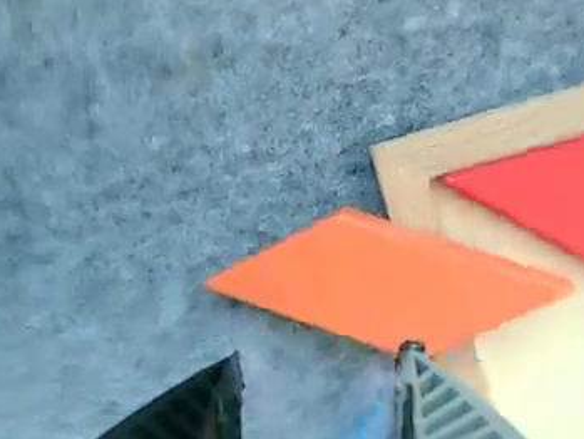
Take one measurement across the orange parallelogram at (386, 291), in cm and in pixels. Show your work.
True size ≈ 2.6 cm
Opposite edges: (369, 343), (407, 229)
Size in pixels = √((407 - 369)² + (343 - 229)²) = 120 px
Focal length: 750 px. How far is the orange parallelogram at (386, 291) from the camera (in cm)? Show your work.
Distance from the camera = focal length × true size / size in pixels = 750 × 2.6 / 120 = 16.2 cm
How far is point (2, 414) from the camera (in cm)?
17.7
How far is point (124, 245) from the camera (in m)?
0.167
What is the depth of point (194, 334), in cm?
16.9
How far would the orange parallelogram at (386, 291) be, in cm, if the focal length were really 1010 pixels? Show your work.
Distance from the camera = focal length × true size / size in pixels = 1010 × 2.6 / 120 = 21.9 cm
